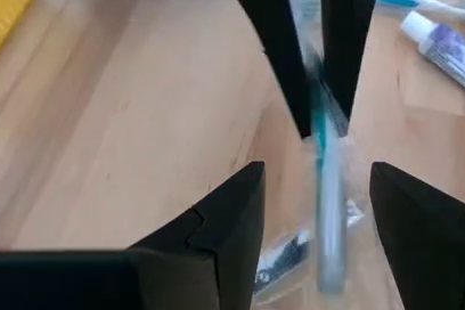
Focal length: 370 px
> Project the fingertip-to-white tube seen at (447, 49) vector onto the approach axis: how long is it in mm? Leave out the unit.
158
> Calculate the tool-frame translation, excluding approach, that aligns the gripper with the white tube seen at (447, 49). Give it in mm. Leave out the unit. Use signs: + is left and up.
[-100, 13]
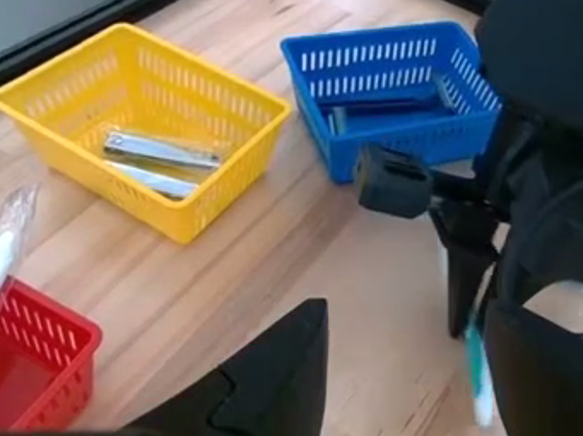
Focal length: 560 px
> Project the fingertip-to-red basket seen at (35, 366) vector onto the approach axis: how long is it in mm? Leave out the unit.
152
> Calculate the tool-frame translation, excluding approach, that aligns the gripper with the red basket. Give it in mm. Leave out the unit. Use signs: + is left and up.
[183, -111]
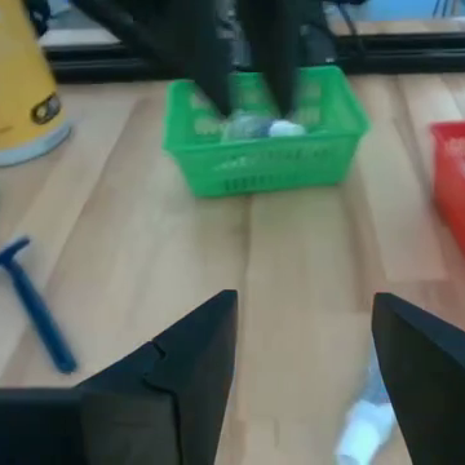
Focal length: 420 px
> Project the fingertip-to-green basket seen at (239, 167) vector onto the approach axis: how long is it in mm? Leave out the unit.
221
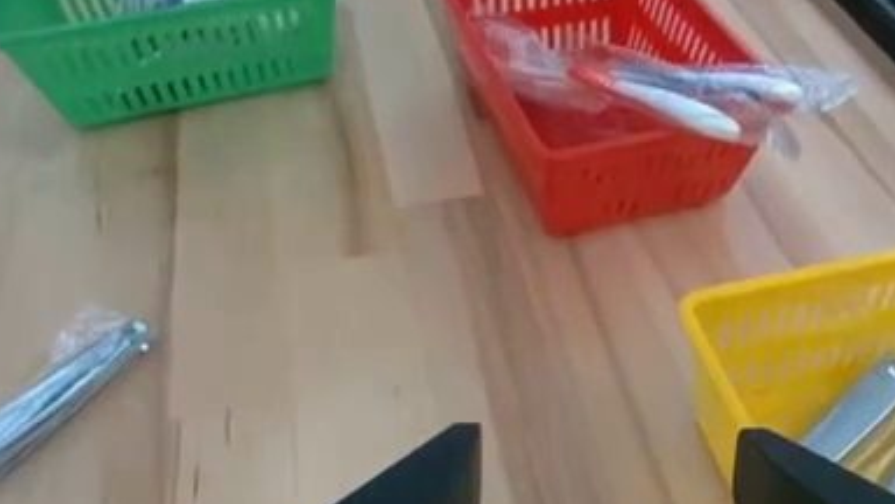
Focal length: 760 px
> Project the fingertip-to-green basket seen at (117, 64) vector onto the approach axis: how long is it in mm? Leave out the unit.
262
